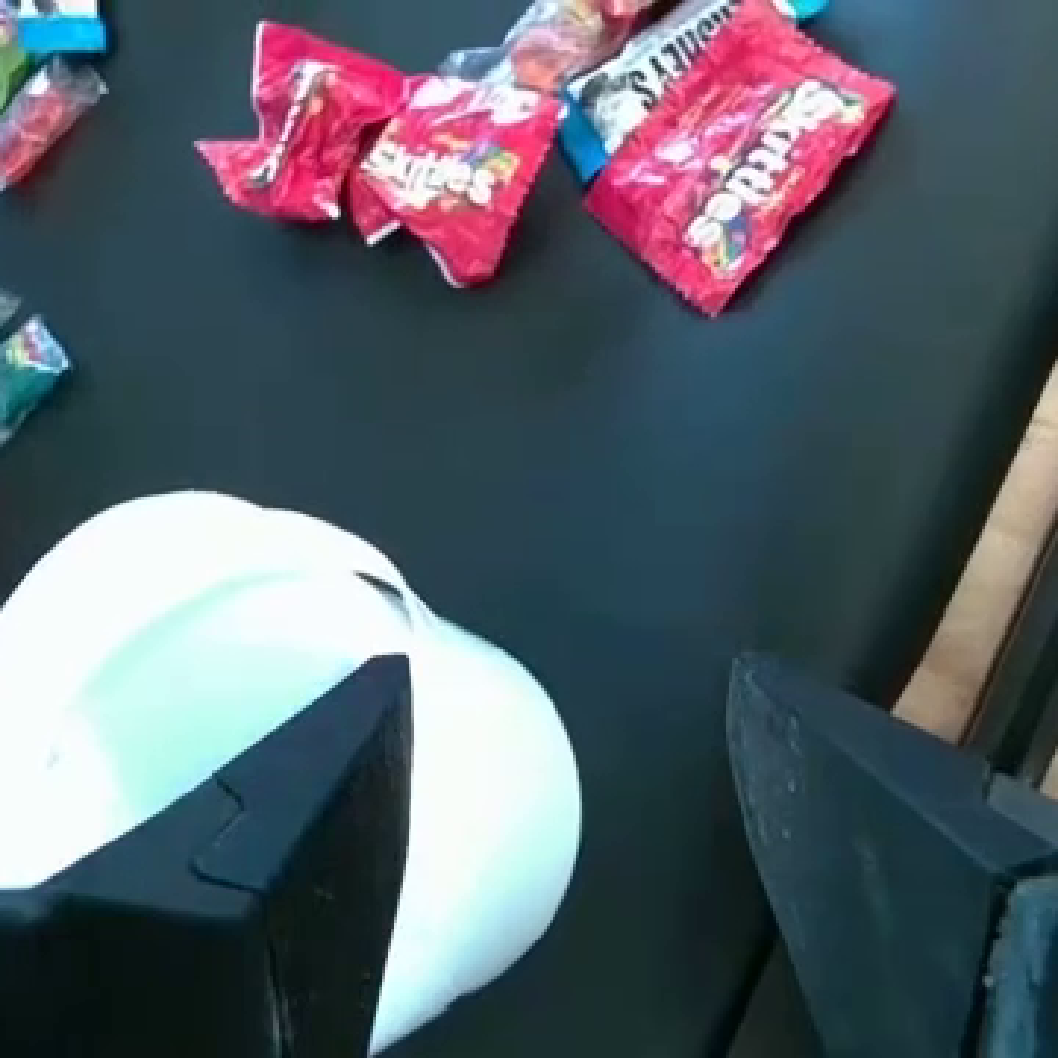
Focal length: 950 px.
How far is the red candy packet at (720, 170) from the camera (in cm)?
28.2
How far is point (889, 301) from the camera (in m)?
0.281
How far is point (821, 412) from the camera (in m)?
0.283
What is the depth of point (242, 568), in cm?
24.5
